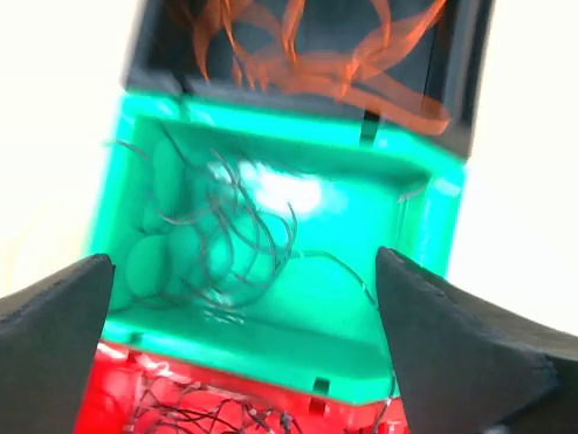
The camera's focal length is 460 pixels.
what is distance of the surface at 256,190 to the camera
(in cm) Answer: 28.8 centimetres
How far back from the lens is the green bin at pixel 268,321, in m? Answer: 0.284 metres
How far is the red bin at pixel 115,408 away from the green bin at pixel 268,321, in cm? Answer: 10.4 centimetres
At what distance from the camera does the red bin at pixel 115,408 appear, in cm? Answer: 26.9 centimetres
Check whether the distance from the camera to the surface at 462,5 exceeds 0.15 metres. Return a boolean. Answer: true
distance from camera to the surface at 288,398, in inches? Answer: 8.4 inches
